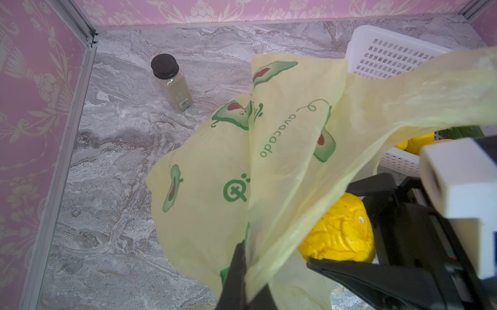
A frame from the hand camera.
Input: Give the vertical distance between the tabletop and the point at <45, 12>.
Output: Its height is 61 millimetres.
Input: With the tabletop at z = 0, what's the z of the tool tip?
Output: The drop is 231 millimetres.
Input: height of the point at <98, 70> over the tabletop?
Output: It's 0 millimetres up.
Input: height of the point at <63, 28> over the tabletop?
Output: Its height is 21 millimetres.
